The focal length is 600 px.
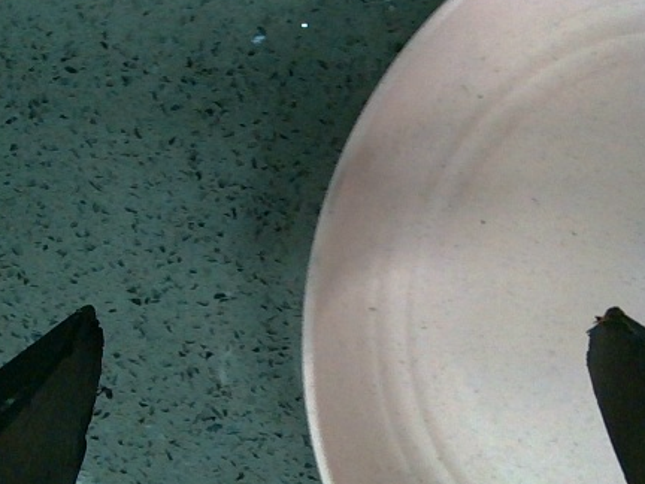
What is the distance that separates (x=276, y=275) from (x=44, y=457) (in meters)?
0.09

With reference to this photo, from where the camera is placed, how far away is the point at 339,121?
16.4 cm

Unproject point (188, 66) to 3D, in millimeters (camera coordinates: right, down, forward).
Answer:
(-37, -48, 159)

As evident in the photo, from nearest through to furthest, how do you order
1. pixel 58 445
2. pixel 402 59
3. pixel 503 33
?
pixel 58 445 → pixel 402 59 → pixel 503 33

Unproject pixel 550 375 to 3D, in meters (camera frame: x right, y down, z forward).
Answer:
(0.063, 0.037, 0.171)

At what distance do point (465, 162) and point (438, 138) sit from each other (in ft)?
0.03

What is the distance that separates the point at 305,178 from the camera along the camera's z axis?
16.4cm

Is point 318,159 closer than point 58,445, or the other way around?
point 58,445

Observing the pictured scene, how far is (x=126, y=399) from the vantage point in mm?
162

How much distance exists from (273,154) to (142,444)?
0.09m

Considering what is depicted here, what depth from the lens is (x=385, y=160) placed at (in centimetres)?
15.8

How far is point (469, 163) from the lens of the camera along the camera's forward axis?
6.54 inches

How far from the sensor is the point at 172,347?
0.16 meters

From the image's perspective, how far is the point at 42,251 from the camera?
0.519ft

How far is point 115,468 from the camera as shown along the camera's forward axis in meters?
0.16

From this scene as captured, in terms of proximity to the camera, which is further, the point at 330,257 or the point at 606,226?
the point at 606,226

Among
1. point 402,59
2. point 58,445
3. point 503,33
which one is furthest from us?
point 503,33

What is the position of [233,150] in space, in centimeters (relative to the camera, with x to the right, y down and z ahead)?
(-2.4, -2.5, 16.1)

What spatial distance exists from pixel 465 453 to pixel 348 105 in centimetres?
10.1

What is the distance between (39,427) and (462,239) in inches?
4.70

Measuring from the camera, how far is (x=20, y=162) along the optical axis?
156mm

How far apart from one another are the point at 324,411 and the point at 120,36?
112 millimetres

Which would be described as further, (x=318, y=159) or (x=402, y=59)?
(x=318, y=159)
